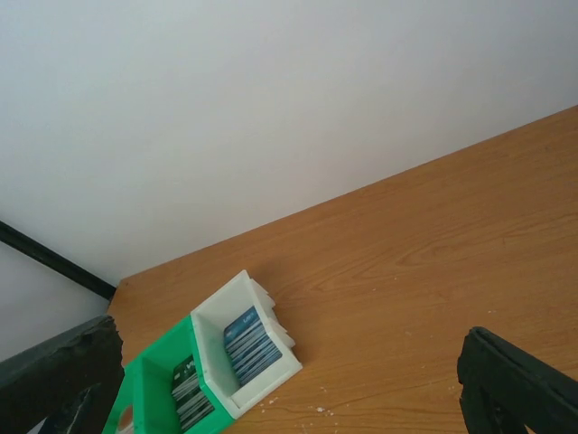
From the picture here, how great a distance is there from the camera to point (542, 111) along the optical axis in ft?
1.821

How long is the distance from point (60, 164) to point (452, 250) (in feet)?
2.377

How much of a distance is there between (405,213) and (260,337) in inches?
12.23

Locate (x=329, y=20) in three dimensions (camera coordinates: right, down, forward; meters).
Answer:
(0.055, -0.265, 0.477)

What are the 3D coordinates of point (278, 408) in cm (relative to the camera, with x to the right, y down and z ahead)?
(-1.4, 27.0, 49.3)

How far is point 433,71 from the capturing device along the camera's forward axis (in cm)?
52.0

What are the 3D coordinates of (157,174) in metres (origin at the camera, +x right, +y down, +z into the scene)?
(-0.258, -0.081, 0.694)

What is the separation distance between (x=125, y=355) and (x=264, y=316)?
43.9 centimetres

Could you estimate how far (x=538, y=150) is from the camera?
0.527 metres

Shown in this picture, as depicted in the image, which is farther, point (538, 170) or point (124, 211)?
point (124, 211)

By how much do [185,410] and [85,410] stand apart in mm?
559

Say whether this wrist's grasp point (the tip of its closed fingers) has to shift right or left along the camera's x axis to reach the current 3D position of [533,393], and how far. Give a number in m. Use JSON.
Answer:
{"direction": "right", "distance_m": 0.041}

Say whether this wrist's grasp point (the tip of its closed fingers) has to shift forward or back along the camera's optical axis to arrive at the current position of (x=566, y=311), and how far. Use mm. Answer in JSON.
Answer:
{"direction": "forward", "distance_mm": 289}

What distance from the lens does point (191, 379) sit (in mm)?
589

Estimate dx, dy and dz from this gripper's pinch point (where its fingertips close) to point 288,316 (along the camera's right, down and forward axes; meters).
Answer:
(-0.002, 0.134, 0.489)

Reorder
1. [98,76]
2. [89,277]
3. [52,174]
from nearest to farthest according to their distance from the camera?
[98,76], [52,174], [89,277]

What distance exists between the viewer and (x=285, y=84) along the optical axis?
0.547 meters

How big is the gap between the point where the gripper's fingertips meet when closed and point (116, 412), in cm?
4.5

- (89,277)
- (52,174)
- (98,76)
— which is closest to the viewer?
(98,76)

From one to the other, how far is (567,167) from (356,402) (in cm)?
43.0

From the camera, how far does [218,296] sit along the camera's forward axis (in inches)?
23.25

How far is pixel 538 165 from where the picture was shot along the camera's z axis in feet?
1.679

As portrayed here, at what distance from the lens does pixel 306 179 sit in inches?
26.91

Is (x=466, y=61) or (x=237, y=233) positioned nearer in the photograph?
(x=466, y=61)

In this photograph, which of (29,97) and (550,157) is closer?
(550,157)

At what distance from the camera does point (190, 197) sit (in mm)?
738
